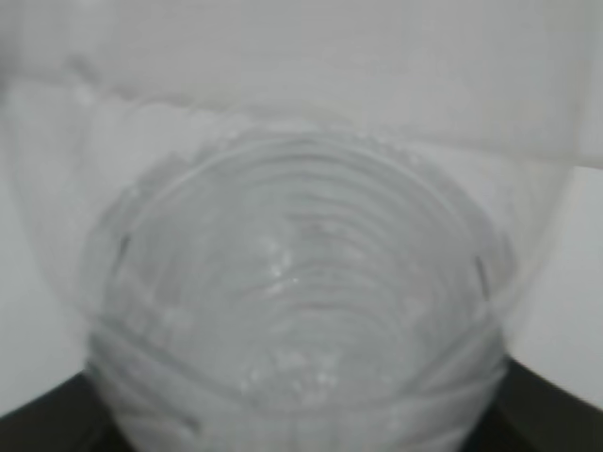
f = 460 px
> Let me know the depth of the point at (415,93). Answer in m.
Seen from the camera, the point at (415,93) lies at a depth of 0.385 meters.
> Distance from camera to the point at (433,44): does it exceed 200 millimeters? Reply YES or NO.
YES.
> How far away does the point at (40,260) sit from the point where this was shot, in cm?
The point at (40,260) appears at a camera distance of 28.5 centimeters.
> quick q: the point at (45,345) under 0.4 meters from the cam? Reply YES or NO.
YES.
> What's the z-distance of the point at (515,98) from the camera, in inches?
The point at (515,98) appears at a camera distance of 14.5 inches.
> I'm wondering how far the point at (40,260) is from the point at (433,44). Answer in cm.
distance from the point at (433,44) to the point at (40,260) is roughly 31.4 centimeters
